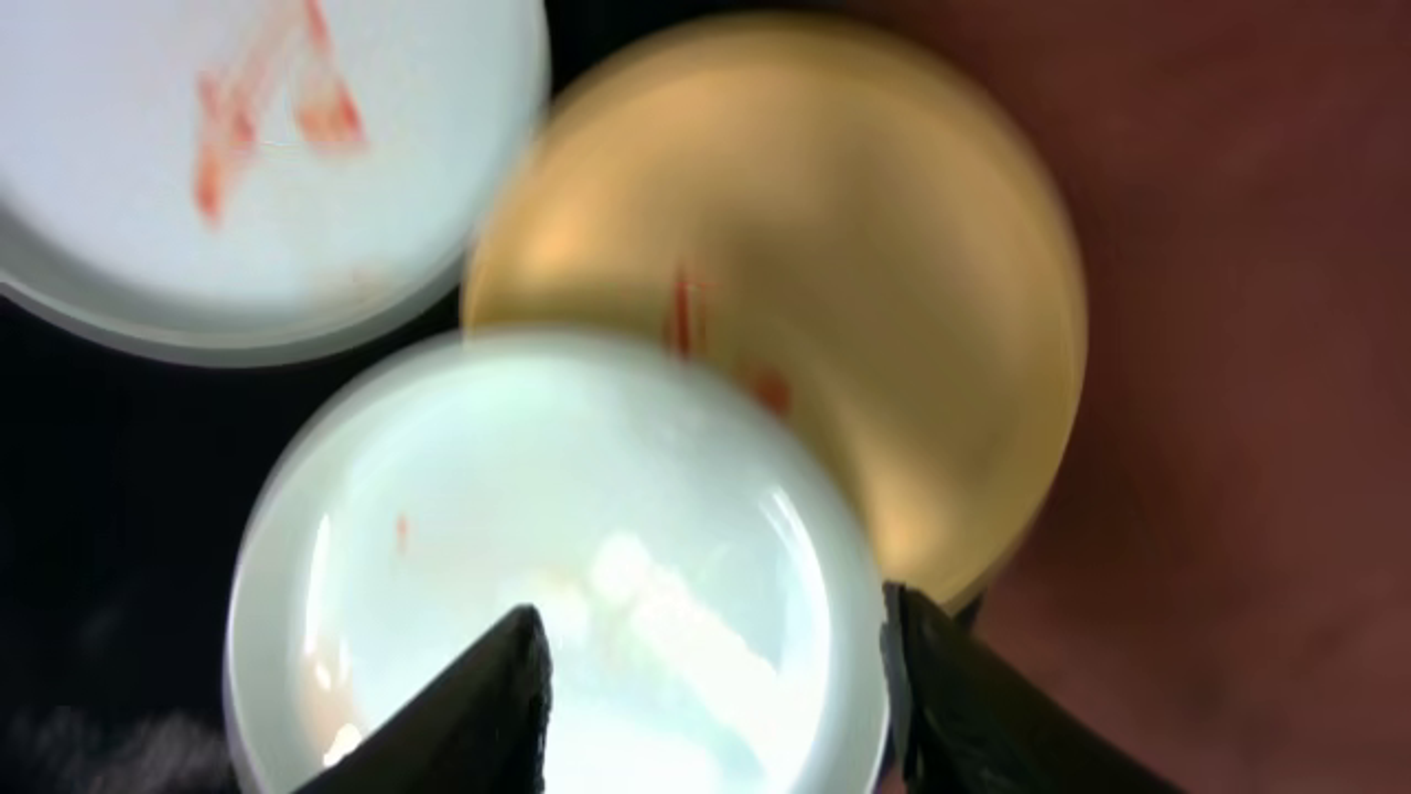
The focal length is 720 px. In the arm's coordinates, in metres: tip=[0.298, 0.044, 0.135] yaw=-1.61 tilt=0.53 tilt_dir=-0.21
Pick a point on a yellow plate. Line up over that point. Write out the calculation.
Yellow plate: at (781, 210)
Spot straight below the gripper: (659, 548)
Gap right in the picture: about 0.039 m
Gap up in the picture: about 0.109 m
Picture right, in the arm's axes = (cos(yaw), sin(yaw)) = (cos(-1.61), sin(-1.61)) = (-0.039, -0.999)
Picture up, in the arm's axes = (-sin(yaw), cos(yaw)) = (0.999, -0.039)
Move = gap right * picture right + gap up * picture up = 0.039 * (-0.039, -0.999) + 0.109 * (0.999, -0.039) = (0.107, -0.043) m
Target = tip + move = (0.298, 0.044) + (0.107, -0.043) = (0.405, 0.001) m
Distance to move = sqrt(0.107^2 + (-0.043)^2) = 0.115 m
Lined up already (within 0.02 m)? 0.115 >= 0.02, so no
